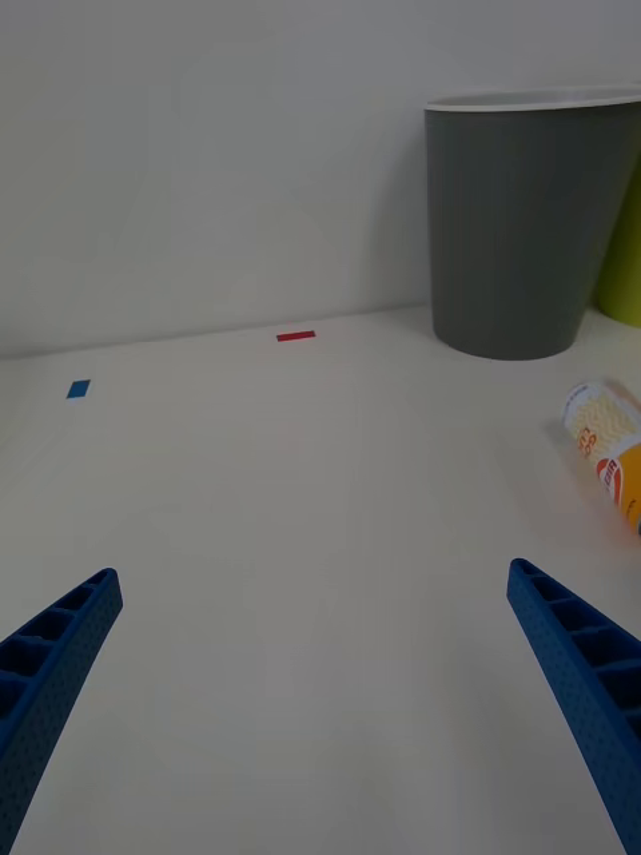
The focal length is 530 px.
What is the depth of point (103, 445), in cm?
45.9
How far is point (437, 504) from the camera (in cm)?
37.2
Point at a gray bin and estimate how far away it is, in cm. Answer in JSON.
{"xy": [521, 215], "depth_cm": 45.0}
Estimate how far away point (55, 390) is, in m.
0.549
